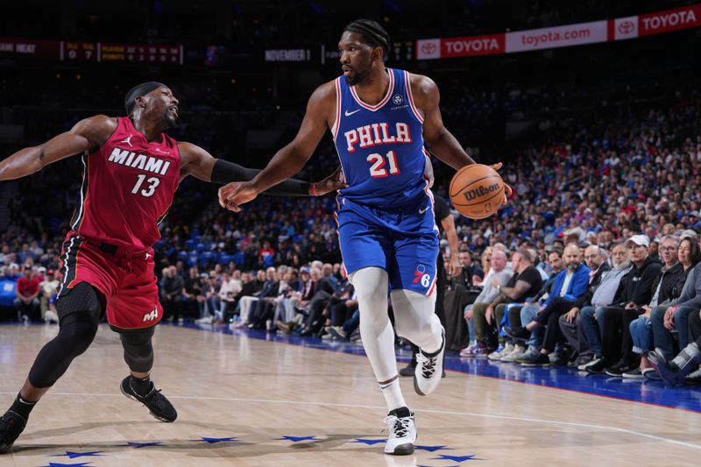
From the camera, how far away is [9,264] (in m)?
21.4

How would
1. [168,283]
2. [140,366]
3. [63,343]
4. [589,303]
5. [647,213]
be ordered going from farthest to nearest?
[168,283], [647,213], [589,303], [140,366], [63,343]

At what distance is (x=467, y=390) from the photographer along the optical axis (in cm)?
718

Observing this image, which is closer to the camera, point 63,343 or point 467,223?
point 63,343

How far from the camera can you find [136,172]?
184 inches

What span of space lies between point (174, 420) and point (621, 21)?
2378 cm

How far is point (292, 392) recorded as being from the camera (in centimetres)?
692

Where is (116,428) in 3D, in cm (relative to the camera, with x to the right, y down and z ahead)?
(-146, 121, 495)

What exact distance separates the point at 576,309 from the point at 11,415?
6484mm

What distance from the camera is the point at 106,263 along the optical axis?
4605 millimetres

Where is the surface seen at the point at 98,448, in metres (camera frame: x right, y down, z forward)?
(-1.36, 1.16, 4.29)

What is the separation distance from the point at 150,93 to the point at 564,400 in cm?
407

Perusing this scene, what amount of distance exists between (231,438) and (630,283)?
18.0ft

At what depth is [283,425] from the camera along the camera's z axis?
5.20 meters

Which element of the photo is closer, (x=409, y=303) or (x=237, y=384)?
(x=409, y=303)

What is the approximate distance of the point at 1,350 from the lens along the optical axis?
35.9 ft

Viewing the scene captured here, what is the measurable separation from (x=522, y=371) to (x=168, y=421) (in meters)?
4.87

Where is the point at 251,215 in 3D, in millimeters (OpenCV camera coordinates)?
(-3498, -622, 28234)

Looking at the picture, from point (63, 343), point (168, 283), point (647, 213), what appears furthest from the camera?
point (168, 283)

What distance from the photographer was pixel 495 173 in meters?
4.77

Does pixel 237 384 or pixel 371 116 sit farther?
pixel 237 384

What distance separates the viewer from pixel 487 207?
4.77 meters

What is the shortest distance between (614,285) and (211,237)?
770 inches
